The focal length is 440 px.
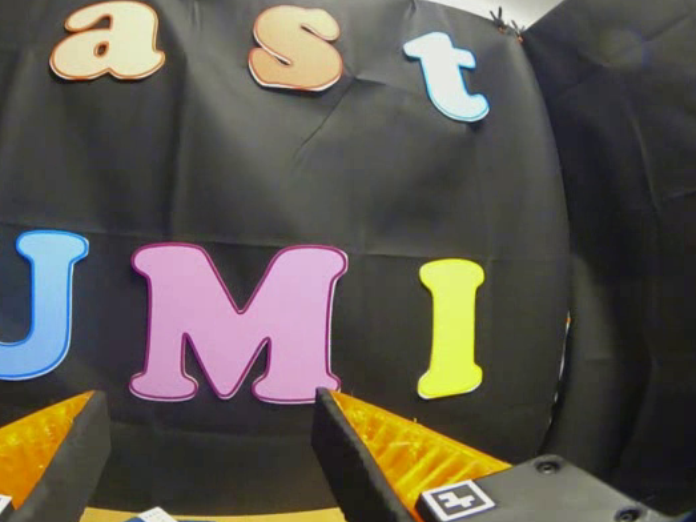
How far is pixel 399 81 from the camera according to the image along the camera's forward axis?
102.0 cm

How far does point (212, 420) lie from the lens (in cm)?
73.1

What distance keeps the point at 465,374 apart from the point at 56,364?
0.86 m

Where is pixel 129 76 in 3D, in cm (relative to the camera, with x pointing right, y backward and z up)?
(-40.8, -68.1, 41.4)

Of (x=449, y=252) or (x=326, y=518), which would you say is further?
(x=449, y=252)

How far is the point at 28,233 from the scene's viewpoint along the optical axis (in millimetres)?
607

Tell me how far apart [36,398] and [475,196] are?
109.0 cm

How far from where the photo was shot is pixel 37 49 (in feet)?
1.89

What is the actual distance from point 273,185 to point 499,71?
91.7 cm

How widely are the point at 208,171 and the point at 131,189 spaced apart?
15.7 cm

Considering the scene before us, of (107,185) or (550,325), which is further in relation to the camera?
(550,325)

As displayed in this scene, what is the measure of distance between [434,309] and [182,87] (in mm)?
755

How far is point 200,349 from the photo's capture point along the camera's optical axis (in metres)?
0.73

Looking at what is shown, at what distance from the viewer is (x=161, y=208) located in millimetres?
735

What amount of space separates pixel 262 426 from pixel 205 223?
46.6cm

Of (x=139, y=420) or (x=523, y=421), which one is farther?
(x=523, y=421)

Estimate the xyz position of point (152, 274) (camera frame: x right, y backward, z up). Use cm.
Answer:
(-34.9, -71.0, -3.4)

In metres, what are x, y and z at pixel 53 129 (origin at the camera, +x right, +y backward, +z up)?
(-0.540, -0.622, 0.279)

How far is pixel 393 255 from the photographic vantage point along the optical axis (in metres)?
0.90

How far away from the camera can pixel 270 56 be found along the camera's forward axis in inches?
34.07

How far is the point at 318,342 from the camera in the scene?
816 millimetres
